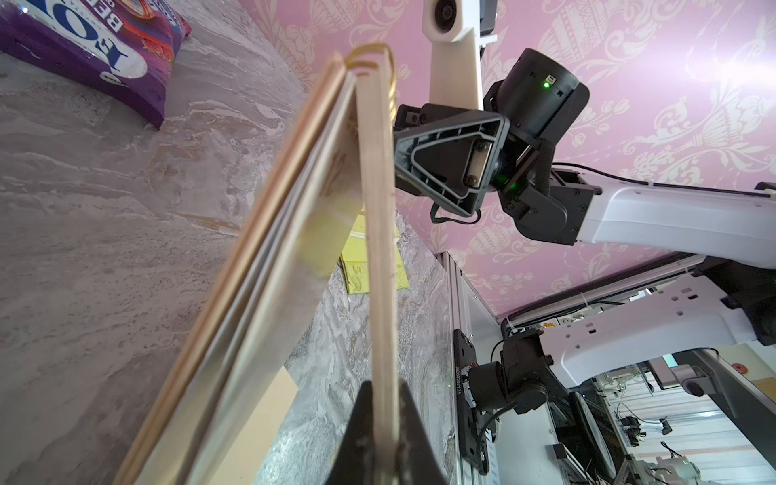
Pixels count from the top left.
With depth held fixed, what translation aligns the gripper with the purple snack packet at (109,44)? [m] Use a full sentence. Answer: For a straight-on approach to the purple snack packet at (109,44), shift the end effector 0.200 m left and 0.117 m up.
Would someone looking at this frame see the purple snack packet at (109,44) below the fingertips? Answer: No.
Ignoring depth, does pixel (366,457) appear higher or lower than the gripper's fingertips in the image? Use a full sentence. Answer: In the image, pixel (366,457) appears lower than the gripper's fingertips.
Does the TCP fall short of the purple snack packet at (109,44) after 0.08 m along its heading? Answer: yes
